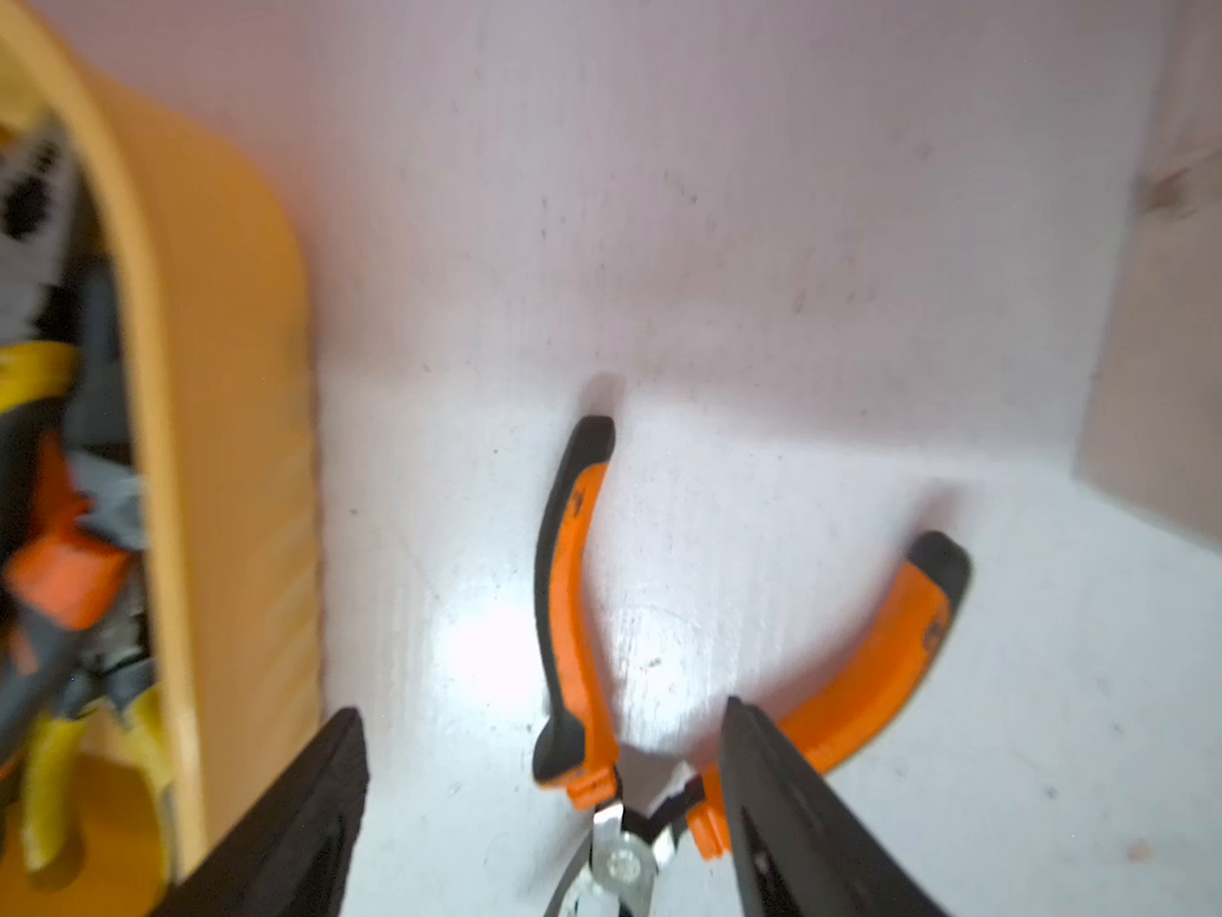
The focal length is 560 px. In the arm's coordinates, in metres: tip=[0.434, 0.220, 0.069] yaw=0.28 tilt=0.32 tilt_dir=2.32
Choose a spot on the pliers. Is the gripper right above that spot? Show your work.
Pliers: pixel (631, 844)
Going straight down, the gripper lands at: (588, 610)
Gap right in the picture ≈ 0.013 m
Gap up in the picture ≈ -0.058 m
Picture right, in the arm's axes = (cos(yaw), sin(yaw)) = (cos(0.28), sin(0.28)) = (0.961, 0.276)
Picture up, in the arm's axes = (-sin(yaw), cos(yaw)) = (-0.276, 0.961)
Move = gap right · picture right + gap up · picture up = 0.013 · (0.961, 0.276) + (-0.058) · (-0.276, 0.961) = (0.029, -0.052) m
Target = tip + move = (0.434, 0.220) + (0.029, -0.052) = (0.463, 0.168) m
Distance to move = √(0.029² + (-0.052)²) = 0.060 m
Lined up (within 0.02 m)? 0.060 ≥ 0.02, so no
